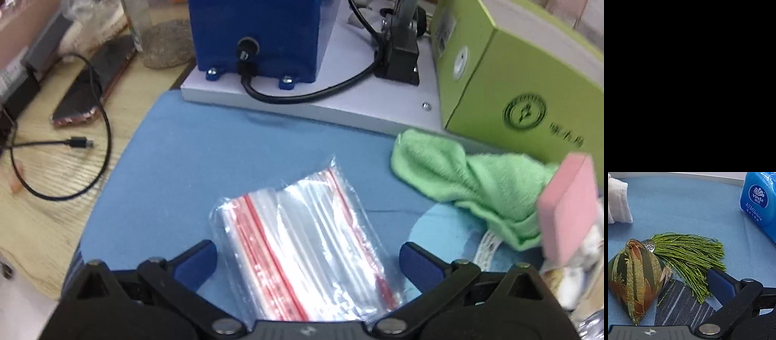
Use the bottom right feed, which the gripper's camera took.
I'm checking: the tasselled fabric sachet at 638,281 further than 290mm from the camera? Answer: No
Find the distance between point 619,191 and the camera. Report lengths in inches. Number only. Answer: 6.0
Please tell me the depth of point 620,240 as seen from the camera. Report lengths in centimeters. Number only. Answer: 17.6
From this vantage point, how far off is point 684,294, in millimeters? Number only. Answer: 154
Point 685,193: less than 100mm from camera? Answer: No
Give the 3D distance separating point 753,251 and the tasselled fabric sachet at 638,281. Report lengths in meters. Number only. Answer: 0.112
